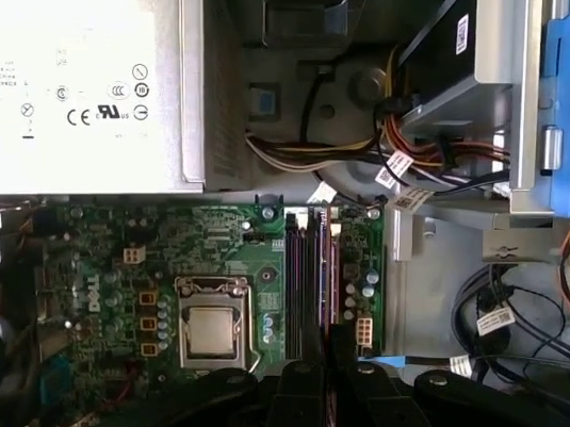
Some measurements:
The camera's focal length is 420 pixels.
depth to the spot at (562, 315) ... 29 cm.
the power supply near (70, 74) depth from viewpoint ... 15 cm.
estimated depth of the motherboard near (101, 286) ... 30 cm.
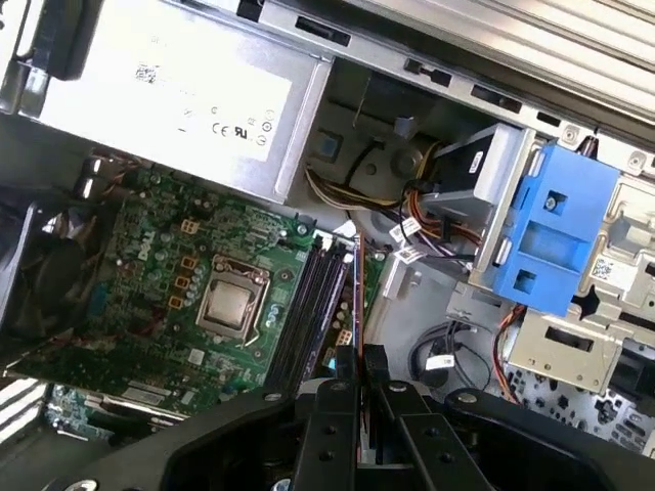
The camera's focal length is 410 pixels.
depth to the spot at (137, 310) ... 35 cm.
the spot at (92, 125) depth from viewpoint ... 20 cm.
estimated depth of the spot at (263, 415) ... 10 cm.
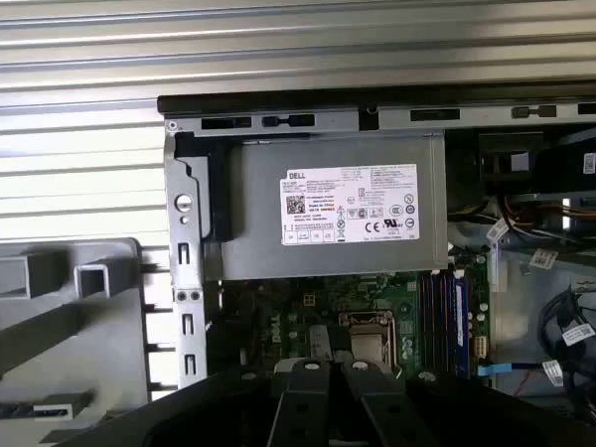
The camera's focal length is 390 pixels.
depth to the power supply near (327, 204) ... 22 cm.
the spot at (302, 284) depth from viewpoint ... 37 cm.
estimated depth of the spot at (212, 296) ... 23 cm.
